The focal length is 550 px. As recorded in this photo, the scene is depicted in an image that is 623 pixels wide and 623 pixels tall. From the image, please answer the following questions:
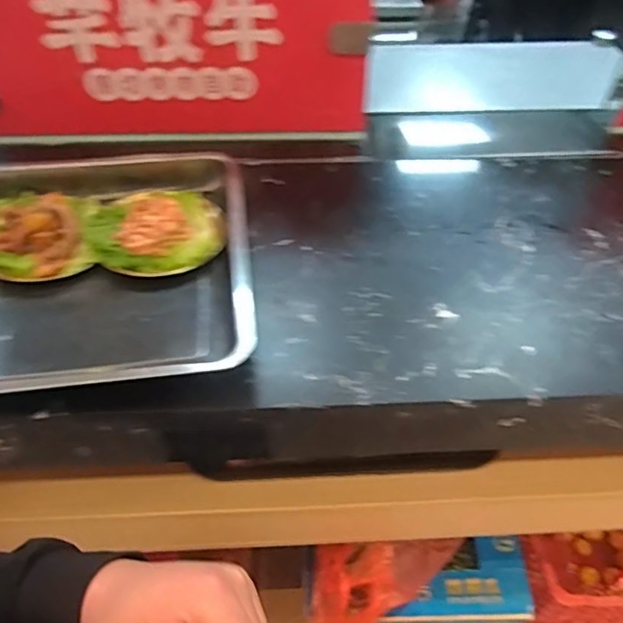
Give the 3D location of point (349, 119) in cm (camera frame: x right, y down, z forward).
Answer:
(6.4, -31.5, 91.6)

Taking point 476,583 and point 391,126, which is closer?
point 391,126

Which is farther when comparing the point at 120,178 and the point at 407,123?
the point at 407,123

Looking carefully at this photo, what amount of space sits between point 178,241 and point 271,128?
31.9 cm

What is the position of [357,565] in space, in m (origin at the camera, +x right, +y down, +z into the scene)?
(0.081, 0.445, 0.949)

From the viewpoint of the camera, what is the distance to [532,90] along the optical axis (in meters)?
1.299

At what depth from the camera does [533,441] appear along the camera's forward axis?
63.4 cm

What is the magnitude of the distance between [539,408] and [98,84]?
771 millimetres

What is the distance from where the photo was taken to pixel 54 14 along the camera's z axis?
0.788 m

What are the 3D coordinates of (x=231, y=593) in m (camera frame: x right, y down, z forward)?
(-0.046, 0.162, 0.311)

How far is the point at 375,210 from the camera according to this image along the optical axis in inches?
31.48

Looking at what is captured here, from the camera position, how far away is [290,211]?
0.797 meters

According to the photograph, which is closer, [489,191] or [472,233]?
[472,233]

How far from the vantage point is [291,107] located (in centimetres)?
89.6

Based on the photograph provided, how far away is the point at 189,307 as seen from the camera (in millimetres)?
659

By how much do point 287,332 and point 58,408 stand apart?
0.819 ft

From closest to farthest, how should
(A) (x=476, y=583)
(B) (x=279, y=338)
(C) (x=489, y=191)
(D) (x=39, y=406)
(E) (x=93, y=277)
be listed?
(D) (x=39, y=406), (B) (x=279, y=338), (E) (x=93, y=277), (C) (x=489, y=191), (A) (x=476, y=583)

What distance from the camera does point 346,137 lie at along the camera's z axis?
0.914 m

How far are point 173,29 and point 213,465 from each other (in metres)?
0.614

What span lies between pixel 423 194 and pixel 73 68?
22.30 inches

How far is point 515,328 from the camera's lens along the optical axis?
2.099 feet

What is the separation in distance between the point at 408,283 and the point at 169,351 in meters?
0.301

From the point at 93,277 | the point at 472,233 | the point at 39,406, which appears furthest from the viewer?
the point at 472,233
